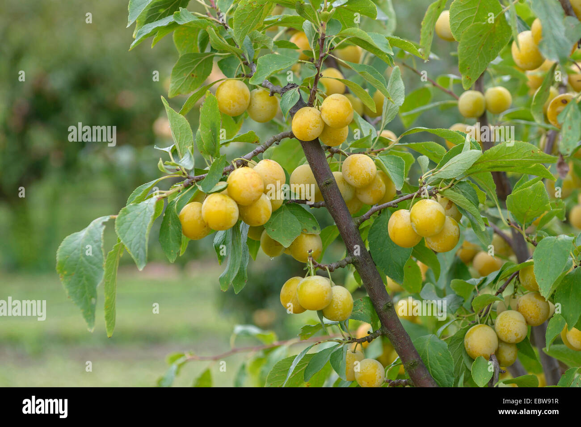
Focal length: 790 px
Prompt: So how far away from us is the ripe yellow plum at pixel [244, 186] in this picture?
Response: 62.5 centimetres

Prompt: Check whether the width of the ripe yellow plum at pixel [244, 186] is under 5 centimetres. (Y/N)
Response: Y

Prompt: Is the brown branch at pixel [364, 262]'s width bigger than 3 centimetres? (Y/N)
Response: N

